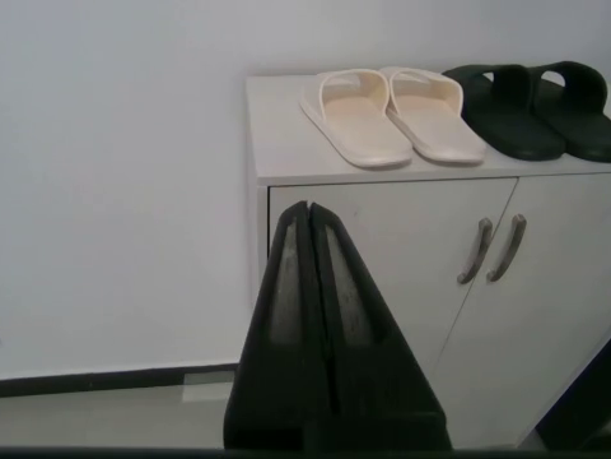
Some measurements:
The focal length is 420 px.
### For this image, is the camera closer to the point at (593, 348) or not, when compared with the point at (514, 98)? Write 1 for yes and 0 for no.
0

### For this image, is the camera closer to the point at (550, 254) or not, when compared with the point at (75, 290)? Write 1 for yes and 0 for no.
1

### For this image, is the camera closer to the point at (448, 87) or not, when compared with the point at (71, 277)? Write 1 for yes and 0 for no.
1

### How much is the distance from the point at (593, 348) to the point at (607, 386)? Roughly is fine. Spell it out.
fourteen centimetres

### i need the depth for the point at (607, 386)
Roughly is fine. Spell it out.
sixty-five centimetres

